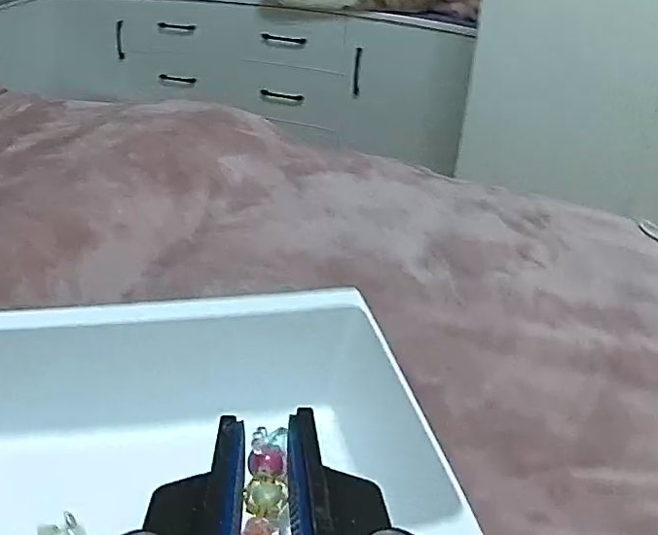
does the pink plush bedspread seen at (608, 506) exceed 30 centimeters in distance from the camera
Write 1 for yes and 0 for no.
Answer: 1
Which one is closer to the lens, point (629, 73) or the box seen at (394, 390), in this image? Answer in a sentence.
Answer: Measured from the camera, the closer of point (629, 73) and the box seen at (394, 390) is the box seen at (394, 390).
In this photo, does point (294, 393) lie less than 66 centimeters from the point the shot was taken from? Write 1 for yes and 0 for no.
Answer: 1
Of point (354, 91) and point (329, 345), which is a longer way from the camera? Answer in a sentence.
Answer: From the camera's viewpoint, the farther of point (354, 91) and point (329, 345) is point (354, 91).
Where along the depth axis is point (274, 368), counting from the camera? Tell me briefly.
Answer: The photo places point (274, 368) at a depth of 39.0 centimeters.
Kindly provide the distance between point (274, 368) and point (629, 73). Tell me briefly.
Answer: From point (274, 368) to point (629, 73) it is 100.7 centimeters.
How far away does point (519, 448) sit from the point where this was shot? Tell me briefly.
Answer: The scene depth at point (519, 448) is 40.8 centimeters.
